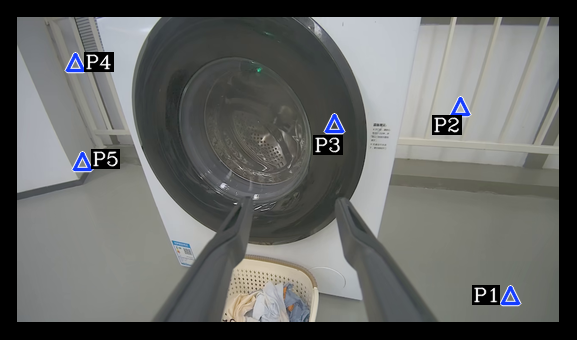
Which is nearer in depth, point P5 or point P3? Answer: point P3
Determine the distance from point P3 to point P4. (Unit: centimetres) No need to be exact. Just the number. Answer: 188
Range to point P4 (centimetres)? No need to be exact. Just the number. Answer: 130
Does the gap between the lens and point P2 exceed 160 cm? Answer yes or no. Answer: no
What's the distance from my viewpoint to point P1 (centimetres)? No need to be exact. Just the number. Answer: 54
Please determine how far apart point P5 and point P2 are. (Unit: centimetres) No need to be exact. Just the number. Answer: 226
